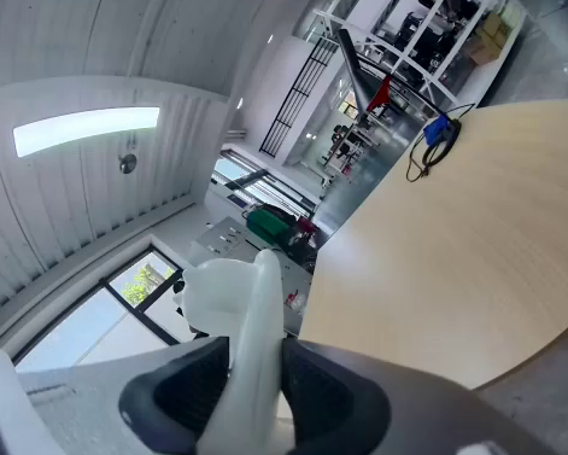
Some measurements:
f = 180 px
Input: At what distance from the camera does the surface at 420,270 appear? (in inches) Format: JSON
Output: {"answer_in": 14}
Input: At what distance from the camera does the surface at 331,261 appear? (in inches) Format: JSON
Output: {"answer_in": 34}
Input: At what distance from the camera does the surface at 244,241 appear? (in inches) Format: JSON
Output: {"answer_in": 94}
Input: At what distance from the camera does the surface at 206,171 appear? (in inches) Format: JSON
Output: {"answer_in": 103}
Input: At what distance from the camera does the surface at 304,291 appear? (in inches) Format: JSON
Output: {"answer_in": 90}
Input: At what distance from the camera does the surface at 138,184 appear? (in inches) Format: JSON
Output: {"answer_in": 68}
